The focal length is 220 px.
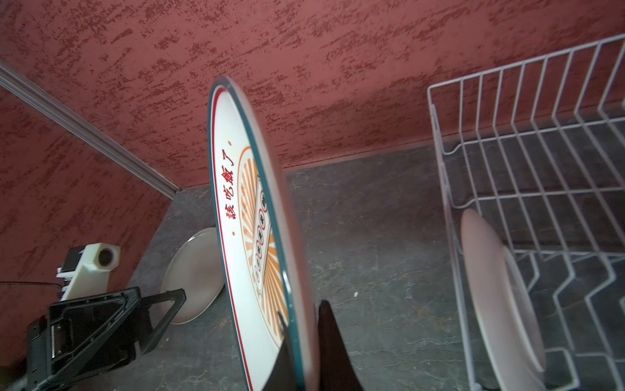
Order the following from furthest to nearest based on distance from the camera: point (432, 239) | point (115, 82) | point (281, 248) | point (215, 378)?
point (115, 82)
point (215, 378)
point (432, 239)
point (281, 248)

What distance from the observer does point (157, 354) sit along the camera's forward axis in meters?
0.462

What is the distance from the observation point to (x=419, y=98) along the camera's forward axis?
41.0 cm

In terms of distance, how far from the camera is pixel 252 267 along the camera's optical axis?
7.08 inches

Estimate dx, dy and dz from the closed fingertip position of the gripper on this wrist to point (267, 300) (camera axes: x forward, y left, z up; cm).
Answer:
(6.1, 2.8, -2.3)

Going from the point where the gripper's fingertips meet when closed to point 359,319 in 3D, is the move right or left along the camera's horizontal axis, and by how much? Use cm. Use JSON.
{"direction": "right", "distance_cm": 8.1}

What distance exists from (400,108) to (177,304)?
1.575 ft

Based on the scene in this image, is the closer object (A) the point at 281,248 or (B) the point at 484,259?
(A) the point at 281,248

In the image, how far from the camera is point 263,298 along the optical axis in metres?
0.163

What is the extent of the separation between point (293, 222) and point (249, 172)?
0.303ft

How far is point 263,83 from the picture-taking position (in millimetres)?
430

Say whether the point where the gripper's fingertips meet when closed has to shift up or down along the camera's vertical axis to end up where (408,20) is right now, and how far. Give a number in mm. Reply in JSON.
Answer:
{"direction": "up", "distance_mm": 281}

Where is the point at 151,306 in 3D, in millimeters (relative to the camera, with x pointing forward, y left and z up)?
(299, 214, -148)

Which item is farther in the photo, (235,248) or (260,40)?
(260,40)

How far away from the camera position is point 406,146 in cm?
47.8

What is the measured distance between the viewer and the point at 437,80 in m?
0.381

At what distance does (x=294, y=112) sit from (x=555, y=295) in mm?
470

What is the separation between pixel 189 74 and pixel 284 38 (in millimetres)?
213

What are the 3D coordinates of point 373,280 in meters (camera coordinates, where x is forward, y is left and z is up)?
(0.364, -0.108, -0.140)

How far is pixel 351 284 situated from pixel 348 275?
15 mm

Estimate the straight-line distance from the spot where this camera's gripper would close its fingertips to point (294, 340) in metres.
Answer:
0.036

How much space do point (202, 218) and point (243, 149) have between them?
1.904ft

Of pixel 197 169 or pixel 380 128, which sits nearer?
pixel 380 128

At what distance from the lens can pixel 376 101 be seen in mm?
428

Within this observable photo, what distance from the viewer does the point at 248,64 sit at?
40.3 cm

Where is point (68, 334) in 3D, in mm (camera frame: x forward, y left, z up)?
(212, 233, -131)

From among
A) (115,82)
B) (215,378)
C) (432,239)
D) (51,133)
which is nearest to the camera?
(432,239)
